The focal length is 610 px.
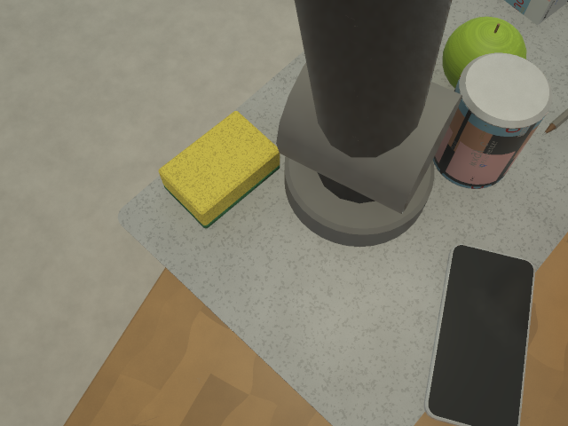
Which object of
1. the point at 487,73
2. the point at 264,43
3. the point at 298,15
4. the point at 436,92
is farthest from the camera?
the point at 264,43

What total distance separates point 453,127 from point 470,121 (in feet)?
0.089

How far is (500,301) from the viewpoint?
511 mm

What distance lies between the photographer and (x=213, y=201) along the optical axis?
0.524m

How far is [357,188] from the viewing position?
1.552ft

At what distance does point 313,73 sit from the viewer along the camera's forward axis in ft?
1.143

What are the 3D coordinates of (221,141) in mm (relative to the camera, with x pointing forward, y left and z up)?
(550, 57, 65)

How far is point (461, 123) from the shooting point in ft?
1.629

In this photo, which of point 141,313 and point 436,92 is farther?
point 141,313

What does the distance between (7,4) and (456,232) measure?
5.256 ft

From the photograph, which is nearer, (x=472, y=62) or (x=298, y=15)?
(x=298, y=15)

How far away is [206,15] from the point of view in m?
1.685

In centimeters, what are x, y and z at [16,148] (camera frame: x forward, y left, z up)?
(150.0, 66.3, 16.0)

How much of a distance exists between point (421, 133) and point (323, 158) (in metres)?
0.076

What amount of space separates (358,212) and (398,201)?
0.070 m

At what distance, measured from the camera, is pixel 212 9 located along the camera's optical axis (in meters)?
1.695

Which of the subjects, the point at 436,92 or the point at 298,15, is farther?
the point at 436,92

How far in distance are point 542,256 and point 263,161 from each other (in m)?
0.262

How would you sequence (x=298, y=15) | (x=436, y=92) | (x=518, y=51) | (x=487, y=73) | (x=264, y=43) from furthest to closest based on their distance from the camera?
(x=264, y=43) > (x=518, y=51) > (x=487, y=73) > (x=436, y=92) > (x=298, y=15)

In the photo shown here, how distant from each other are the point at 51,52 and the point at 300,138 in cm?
138.5

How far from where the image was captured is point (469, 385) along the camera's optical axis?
48.2cm

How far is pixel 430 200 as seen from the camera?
56.2cm

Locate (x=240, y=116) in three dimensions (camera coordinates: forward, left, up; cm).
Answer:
(56.1, 4.0, 8.9)
